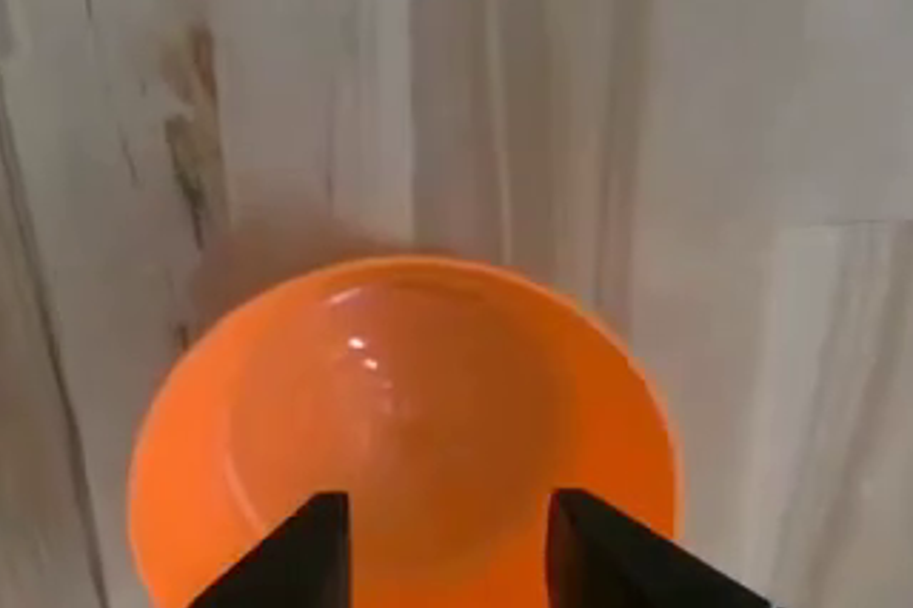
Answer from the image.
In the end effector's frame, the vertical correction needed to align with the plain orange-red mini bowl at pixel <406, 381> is 3cm down.
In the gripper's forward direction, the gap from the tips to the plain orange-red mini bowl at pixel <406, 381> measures 12cm.
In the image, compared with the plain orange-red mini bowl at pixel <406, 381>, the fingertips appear lower.
